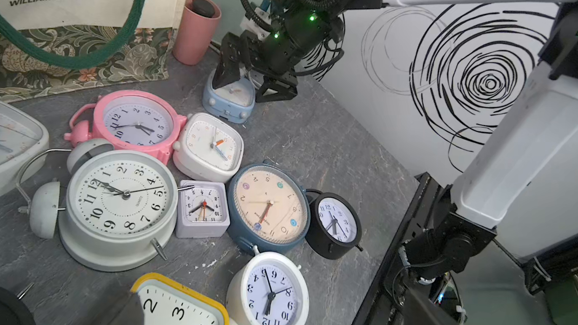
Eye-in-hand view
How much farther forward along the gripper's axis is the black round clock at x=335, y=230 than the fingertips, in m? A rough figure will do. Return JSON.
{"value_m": 0.25}
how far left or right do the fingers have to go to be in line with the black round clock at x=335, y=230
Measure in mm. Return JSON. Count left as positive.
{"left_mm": -93}
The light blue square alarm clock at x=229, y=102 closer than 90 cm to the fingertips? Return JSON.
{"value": true}
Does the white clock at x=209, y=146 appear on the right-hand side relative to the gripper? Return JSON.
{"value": false}
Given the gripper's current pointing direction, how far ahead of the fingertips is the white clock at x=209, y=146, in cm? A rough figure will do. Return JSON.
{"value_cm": 30}
